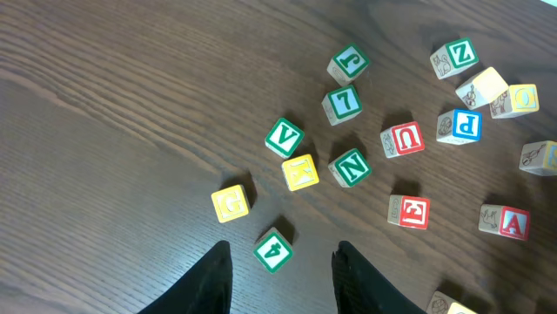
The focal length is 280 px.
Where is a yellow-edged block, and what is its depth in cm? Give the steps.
Pixel: (298, 167)
Edges: (295, 158), (305, 187)
Apparent size = sqrt((305 - 295)**2 + (187 - 158)**2) = 31 px
Physical size ~ 3.0 cm
Depth = focal length * physical size / apparent size = 280 * 3.0 / 31 = 27.1 cm
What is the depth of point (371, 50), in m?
0.33
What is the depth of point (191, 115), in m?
0.32
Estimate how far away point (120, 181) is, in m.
0.30
